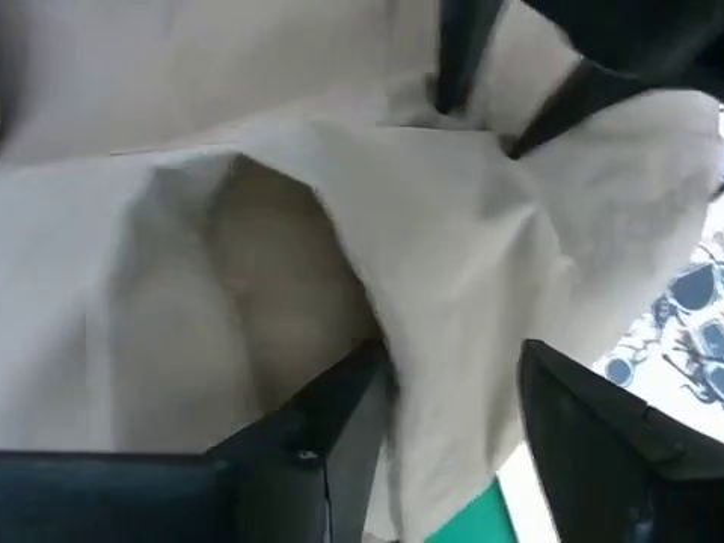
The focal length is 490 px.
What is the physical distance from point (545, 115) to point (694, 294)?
0.625 feet

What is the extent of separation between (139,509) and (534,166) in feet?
0.53

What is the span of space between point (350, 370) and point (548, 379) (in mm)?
36

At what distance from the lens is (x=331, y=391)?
0.08 metres

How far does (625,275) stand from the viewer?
6.97 inches

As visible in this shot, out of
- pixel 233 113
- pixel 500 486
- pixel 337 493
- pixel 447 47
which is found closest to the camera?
pixel 337 493

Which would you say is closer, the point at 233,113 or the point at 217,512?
the point at 217,512

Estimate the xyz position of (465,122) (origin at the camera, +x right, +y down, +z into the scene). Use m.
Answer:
(0.039, -0.055, 0.179)

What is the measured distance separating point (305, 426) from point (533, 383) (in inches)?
2.04

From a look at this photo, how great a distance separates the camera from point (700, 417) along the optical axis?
264 mm

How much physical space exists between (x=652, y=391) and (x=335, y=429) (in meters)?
0.26

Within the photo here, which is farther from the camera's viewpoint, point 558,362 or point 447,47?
point 447,47

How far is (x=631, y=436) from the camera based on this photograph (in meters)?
0.06

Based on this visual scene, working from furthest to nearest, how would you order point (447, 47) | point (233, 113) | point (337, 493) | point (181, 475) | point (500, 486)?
point (500, 486), point (233, 113), point (447, 47), point (337, 493), point (181, 475)

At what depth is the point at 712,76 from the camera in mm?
105

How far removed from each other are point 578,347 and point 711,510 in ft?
0.43

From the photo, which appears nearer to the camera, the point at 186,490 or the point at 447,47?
the point at 186,490

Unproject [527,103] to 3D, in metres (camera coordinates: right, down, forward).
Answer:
(0.068, -0.069, 0.194)

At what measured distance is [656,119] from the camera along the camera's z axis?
0.18m

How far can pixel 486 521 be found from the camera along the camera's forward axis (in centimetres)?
24.9

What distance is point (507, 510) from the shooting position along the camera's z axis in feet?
0.82

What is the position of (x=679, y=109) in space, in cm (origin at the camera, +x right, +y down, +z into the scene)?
(12.7, -6.5, 18.5)

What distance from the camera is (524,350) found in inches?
4.18
